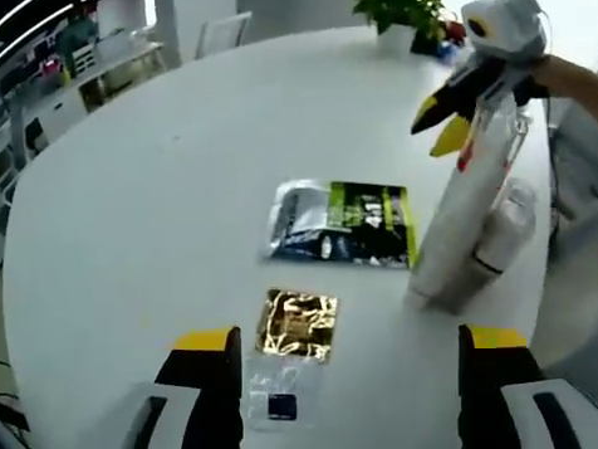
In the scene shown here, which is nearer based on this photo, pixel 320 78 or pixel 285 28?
pixel 320 78

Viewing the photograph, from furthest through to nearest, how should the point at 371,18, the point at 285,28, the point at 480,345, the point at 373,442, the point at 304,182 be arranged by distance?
the point at 285,28 → the point at 371,18 → the point at 304,182 → the point at 373,442 → the point at 480,345

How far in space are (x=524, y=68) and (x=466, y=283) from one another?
0.22m

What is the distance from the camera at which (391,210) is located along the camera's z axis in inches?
11.30

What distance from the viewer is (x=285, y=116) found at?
0.45 m

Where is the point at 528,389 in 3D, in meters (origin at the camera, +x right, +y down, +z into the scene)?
(0.066, 0.053, 0.046)

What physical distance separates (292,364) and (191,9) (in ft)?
8.86

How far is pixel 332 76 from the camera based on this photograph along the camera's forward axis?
595 millimetres

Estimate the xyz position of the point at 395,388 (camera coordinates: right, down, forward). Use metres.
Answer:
(0.070, 0.130, 0.172)

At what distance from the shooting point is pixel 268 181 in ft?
1.10

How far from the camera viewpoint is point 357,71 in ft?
2.05

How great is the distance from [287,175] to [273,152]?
5.8 cm

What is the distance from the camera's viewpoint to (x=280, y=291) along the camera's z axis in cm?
23.7

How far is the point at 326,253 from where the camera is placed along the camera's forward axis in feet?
0.85

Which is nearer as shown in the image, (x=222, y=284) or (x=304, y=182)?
(x=222, y=284)

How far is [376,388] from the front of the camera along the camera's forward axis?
174 millimetres

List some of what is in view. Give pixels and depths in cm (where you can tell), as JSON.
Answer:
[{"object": "potted plant", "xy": [410, 0], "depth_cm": 60.3}, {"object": "gold sachet", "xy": [299, 323], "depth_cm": 21.5}, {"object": "small clear sachet", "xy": [278, 391]}, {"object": "clear bottle", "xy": [501, 230]}, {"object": "white table", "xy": [140, 182], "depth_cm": 35.5}, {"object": "tall white tube", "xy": [461, 214], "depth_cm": 12.8}]

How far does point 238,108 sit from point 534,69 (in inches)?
19.38
